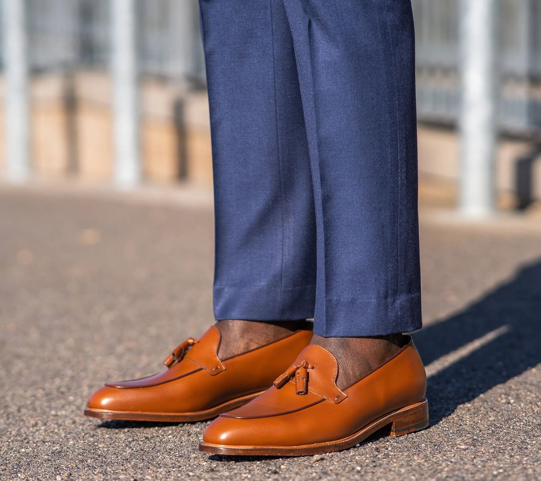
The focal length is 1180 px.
| distance from camera to the tan leather loafer at (198, 381) | 5 ft |
| distance camera to the leather sole at (382, 425) | 4 ft |
| camera-to-surface at (302, 160) distance | 5 ft |
| 3D dist the surface at (264, 202) to the surface at (322, 398) | 1 ft |
